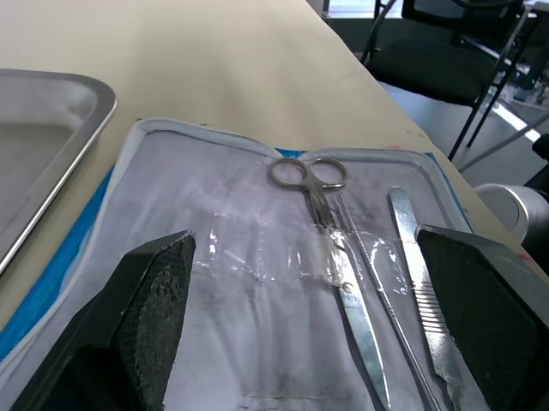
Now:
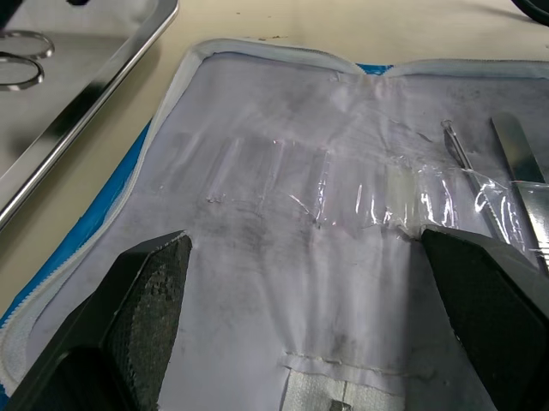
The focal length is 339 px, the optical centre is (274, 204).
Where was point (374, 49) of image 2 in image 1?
[289, 133]
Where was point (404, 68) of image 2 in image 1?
[313, 153]
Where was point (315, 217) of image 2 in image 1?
[257, 276]
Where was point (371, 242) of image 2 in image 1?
[301, 295]
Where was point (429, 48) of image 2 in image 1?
[330, 134]
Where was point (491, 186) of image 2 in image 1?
[383, 243]
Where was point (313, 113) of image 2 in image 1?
[246, 189]
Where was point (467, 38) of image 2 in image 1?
[357, 128]
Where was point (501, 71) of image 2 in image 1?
[381, 157]
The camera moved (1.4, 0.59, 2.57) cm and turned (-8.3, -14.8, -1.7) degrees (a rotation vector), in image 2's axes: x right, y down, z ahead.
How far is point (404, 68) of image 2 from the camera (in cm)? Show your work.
In image 1: (313, 153)
Lens distortion: small
Corrected for the turn = (313, 153) rotated by (8.3, 14.8, 1.7) degrees = (412, 98)
Shift in y = 98 - 68 = 30 px
Pixels from centre = 98 - 204 = -106 px
Depth = (focal length * move down - pixels from centre * move ahead) / shift = (339 * 0.59 - (-106) * 2.57) / 30 = (200.01 - (-272.42)) / 30 = 472.43 / 30 = 15.7 cm
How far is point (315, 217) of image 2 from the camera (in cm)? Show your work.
In image 1: (257, 276)
Lens distortion: small
Corrected for the turn = (257, 276) rotated by (8.3, 14.8, 1.7) degrees = (344, 227)
Shift in x = 344 - 315 = 29 px
Pixels from centre = 344 - 274 = 70 px
Depth = (focal length * move right - pixels from centre * move ahead) / shift = (339 * 1.4 - 70 * 2.57) / 29 = (474.6 - 179.9) / 29 = 294.7 / 29 = 10.2 cm
